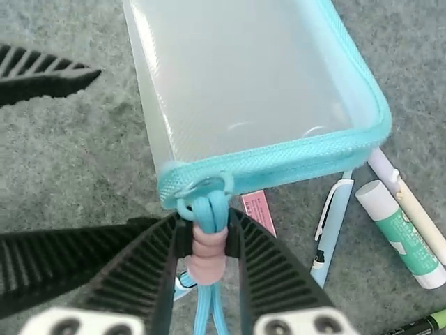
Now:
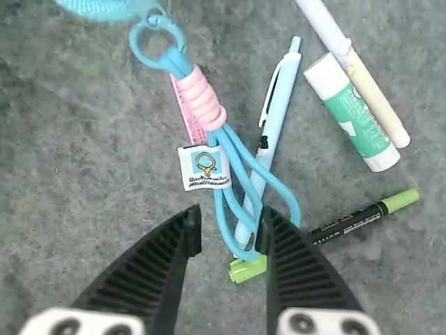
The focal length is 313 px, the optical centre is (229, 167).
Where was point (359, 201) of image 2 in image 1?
[409, 313]
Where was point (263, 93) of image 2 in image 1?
[319, 210]
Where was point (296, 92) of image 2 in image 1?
[349, 210]
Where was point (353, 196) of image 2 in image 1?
[403, 308]
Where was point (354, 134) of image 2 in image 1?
[404, 253]
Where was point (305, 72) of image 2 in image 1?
[357, 195]
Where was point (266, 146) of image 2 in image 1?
[322, 260]
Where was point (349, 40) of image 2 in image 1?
[397, 170]
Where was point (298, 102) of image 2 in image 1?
[350, 219]
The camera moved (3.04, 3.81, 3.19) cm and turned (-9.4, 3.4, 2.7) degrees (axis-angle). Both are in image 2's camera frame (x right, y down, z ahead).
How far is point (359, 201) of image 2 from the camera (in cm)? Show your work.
In image 1: (409, 313)
Lens distortion: small
Without the rotation = (409, 313) rotated by (9.4, -3.4, -2.7) degrees = (381, 244)
Parallax in y = 244 - 201 = 43 px
Pixels from centre = 244 - 167 = 77 px
Depth = (focal length * move down - pixels from centre * move ahead) / parallax = (313 * 3.81 - 77 * 3.19) / 43 = (1192.53 - 245.63) / 43 = 946.9 / 43 = 22.0 cm
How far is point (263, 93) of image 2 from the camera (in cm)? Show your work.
In image 1: (319, 210)
Lens distortion: small
Without the rotation = (319, 210) rotated by (9.4, -3.4, -2.7) degrees = (299, 154)
Parallax in y = 154 - 93 = 61 px
Pixels from centre = 154 - 167 = -13 px
Depth = (focal length * move down - pixels from centre * move ahead) / parallax = (313 * 3.81 - (-13) * 3.19) / 61 = (1192.53 - (-41.47)) / 61 = 1234 / 61 = 20.2 cm
